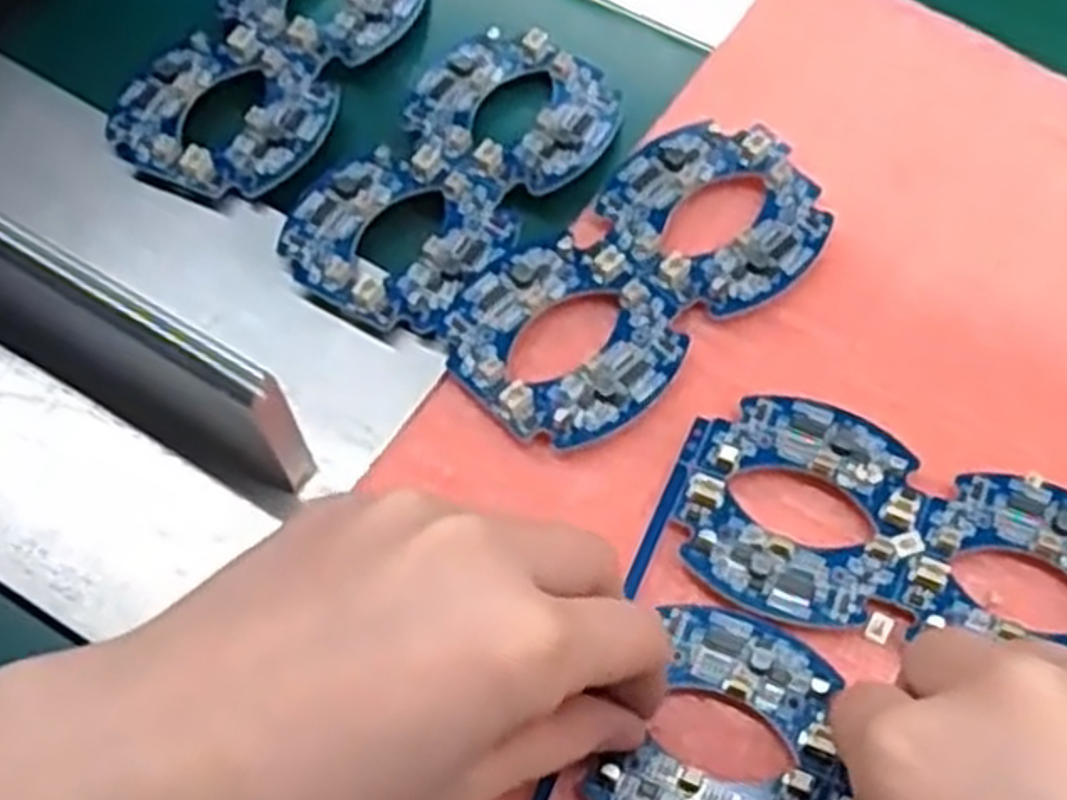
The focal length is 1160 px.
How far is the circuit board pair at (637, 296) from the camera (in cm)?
35.8
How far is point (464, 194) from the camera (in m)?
0.37
